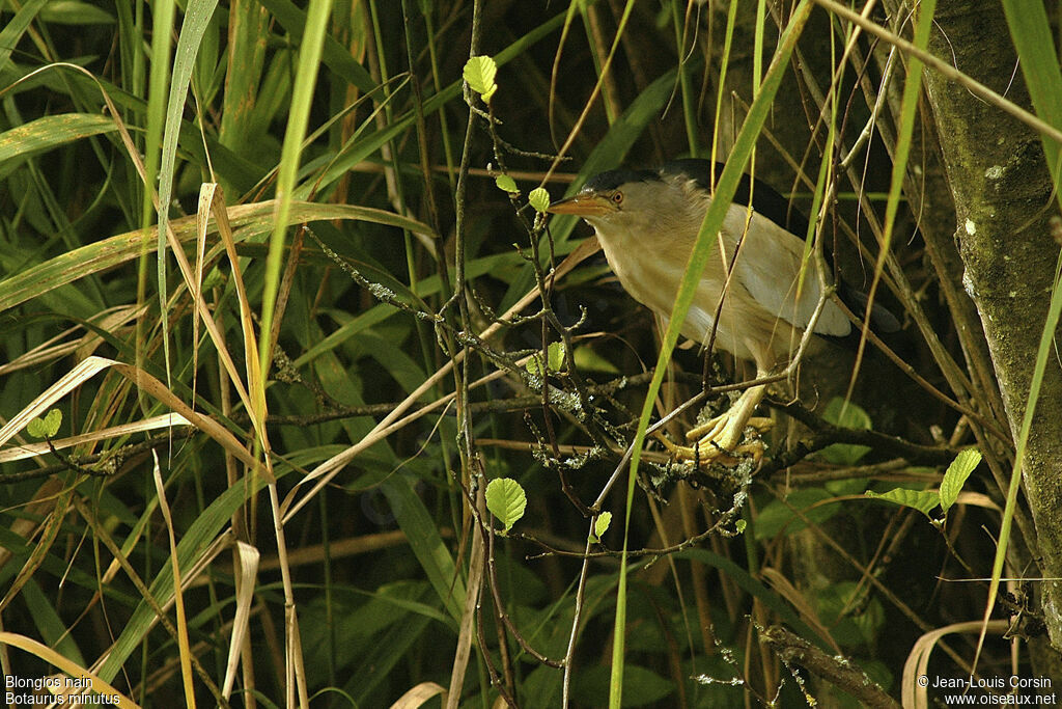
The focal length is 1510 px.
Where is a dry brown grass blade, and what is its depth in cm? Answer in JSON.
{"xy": [241, 610], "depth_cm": 105.7}
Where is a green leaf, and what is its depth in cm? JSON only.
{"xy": [909, 498], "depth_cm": 96.5}
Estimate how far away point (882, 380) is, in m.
1.535
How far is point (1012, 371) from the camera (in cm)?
96.8
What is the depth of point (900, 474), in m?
1.328
